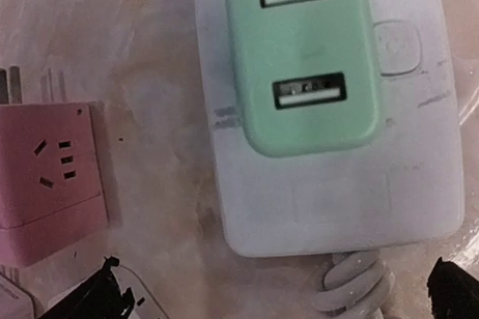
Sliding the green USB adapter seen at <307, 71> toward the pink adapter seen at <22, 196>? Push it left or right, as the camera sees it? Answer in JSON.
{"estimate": "left"}
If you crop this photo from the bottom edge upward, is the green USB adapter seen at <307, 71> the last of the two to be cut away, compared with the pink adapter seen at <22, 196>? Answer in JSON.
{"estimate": "yes"}
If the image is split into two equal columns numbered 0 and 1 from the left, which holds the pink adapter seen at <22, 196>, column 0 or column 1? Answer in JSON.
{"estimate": "column 0"}
